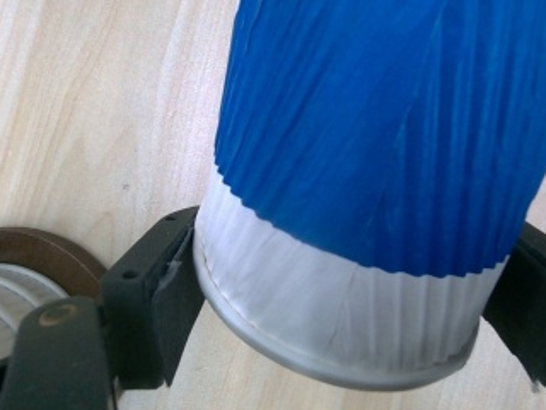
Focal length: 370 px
<question>the spot at (389, 222) or the spot at (81, 180) nearer to camera
Reply in plain English.</question>
<answer>The nearer to the camera, of the spot at (389, 222) and the spot at (81, 180), is the spot at (389, 222).</answer>
<question>What is the depth value of the spot at (220, 226) in mm? A rough figure will do. Reply in plain English.</question>
<answer>The photo places the spot at (220, 226) at a depth of 68 mm.</answer>
<question>Is the gap between the camera and the spot at (374, 339) smaller than 100 mm? Yes or no?</question>
<answer>yes</answer>
<question>Checking: how far is the spot at (534, 158) from my camera right now in mm? A rough figure will do. Reply in plain English.</question>
<answer>The estimated depth of the spot at (534, 158) from the camera is 50 mm.</answer>
<question>How far is the spot at (389, 222) to the spot at (220, 226) in mm? A rough figure will do. Reply in plain English.</question>
<answer>The real-world distance between the spot at (389, 222) and the spot at (220, 226) is approximately 31 mm.</answer>
<question>Seen from the camera, which is farther off, the spot at (234, 180) or the spot at (193, 123)? Reply in plain English.</question>
<answer>Comparing the spot at (193, 123) and the spot at (234, 180), the more distant object is the spot at (193, 123).</answer>
